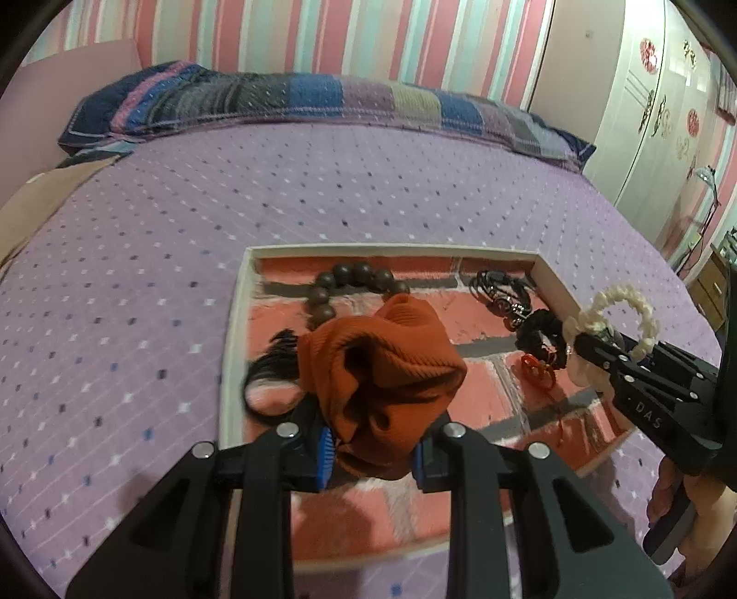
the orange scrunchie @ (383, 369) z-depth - 3.1 inches.
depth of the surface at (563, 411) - 7.7 inches.
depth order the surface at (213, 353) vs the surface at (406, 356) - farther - The surface at (213, 353).
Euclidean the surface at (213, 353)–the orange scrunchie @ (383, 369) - 6.7 inches.
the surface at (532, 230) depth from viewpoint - 16.4 inches.
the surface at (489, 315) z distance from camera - 10.3 inches.
